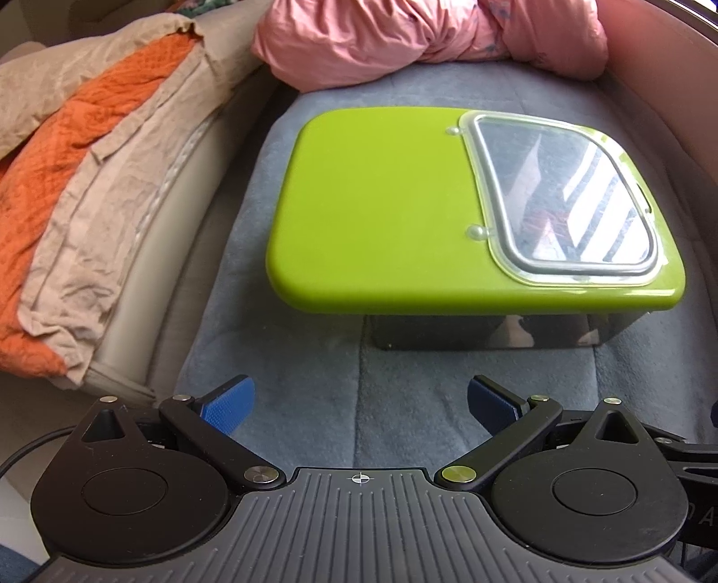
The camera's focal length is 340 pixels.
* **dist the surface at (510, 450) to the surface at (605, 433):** 1.6 in
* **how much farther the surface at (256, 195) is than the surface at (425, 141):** 7.7 in
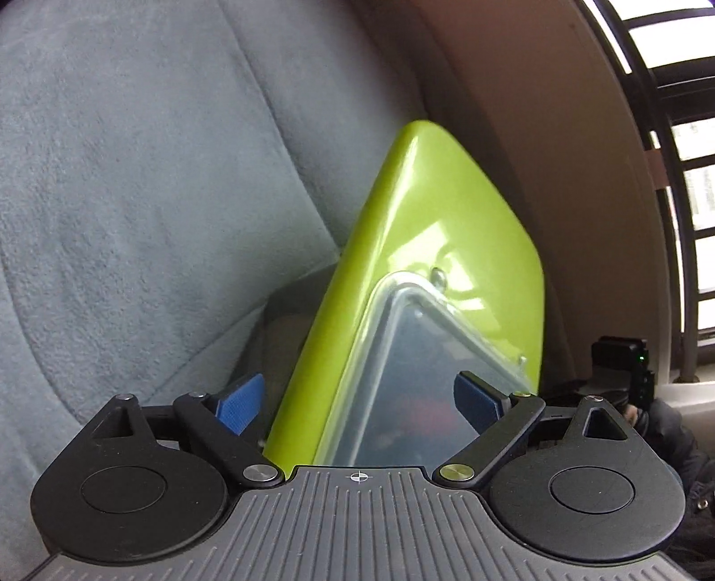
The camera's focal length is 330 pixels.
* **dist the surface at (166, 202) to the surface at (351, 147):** 8.8 in
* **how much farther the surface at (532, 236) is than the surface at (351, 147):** 7.6 in
